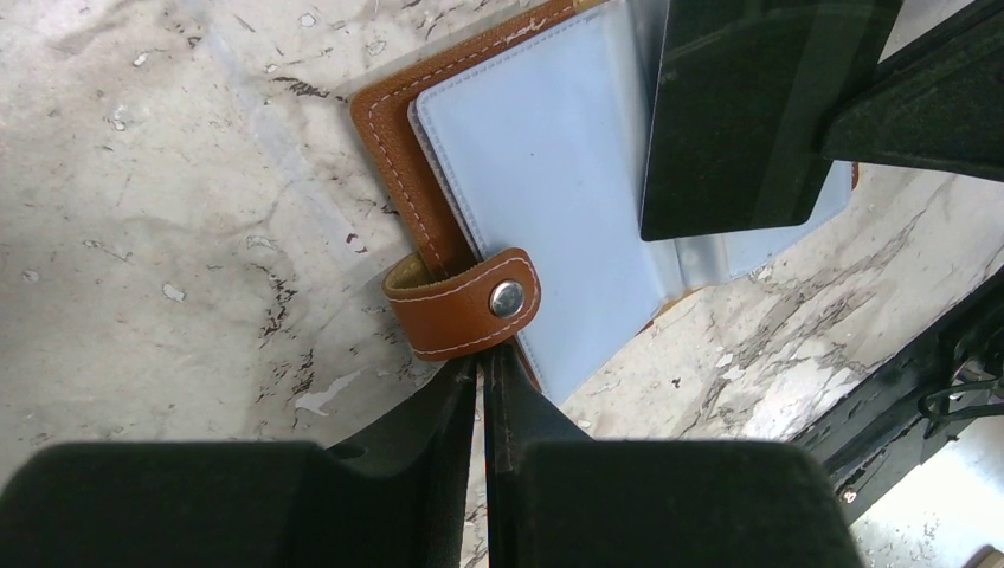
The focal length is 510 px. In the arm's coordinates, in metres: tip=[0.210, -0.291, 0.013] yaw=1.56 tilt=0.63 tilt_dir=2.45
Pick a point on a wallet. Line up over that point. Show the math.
Wallet: pixel (503, 129)
Going straight down, the gripper lands at: (476, 348)
Error right in the picture ≈ 0.002 m
Error up in the picture ≈ 0.063 m
Picture right, in the arm's axes = (cos(yaw), sin(yaw)) = (cos(1.56), sin(1.56)) = (0.011, 1.000)
Picture up, in the arm's axes = (-sin(yaw), cos(yaw)) = (-1.000, 0.011)
Move = error right × picture right + error up × picture up = 0.002 × (0.011, 1.000) + 0.063 × (-1.000, 0.011) = (-0.063, 0.003) m
Goal = tip + move = (0.210, -0.291) + (-0.063, 0.003) = (0.147, -0.288) m
Length of the move = √((-0.063)² + 0.003²) = 0.063 m
Lined up before the move (within 0.02 m)? 0.063 ≥ 0.02, so no
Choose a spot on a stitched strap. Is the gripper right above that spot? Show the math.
Stitched strap: pixel (451, 324)
Going straight down, the gripper lands at: (476, 348)
Error right in the picture ≈ -0.014 m
Error up in the picture ≈ 0.020 m
Picture right, in the arm's axes = (cos(yaw), sin(yaw)) = (cos(1.56), sin(1.56)) = (0.011, 1.000)
Picture up, in the arm's axes = (-sin(yaw), cos(yaw)) = (-1.000, 0.011)
Move = error right × picture right + error up × picture up = -0.014 × (0.011, 1.000) + 0.020 × (-1.000, 0.011) = (-0.020, -0.014) m
Goal = tip + move = (0.210, -0.291) + (-0.020, -0.014) = (0.190, -0.305) m
Length of the move = √((-0.020)² + (-0.014)²) = 0.024 m
Lined up (within 0.02 m)? 0.024 ≥ 0.02, so no
